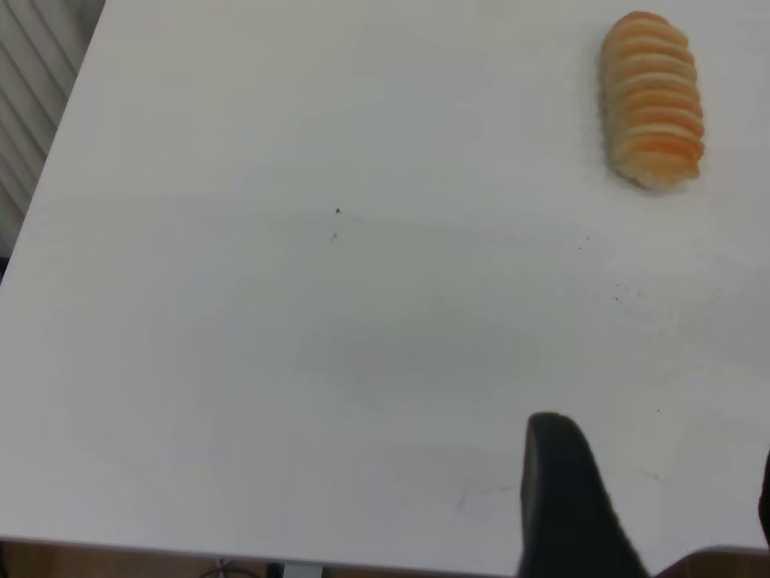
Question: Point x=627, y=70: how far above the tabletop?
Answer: It's 3.4 centimeters up.

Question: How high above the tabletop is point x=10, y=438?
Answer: Its height is 0.0 centimeters.

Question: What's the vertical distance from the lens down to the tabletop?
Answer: The camera is at 42.6 centimeters.

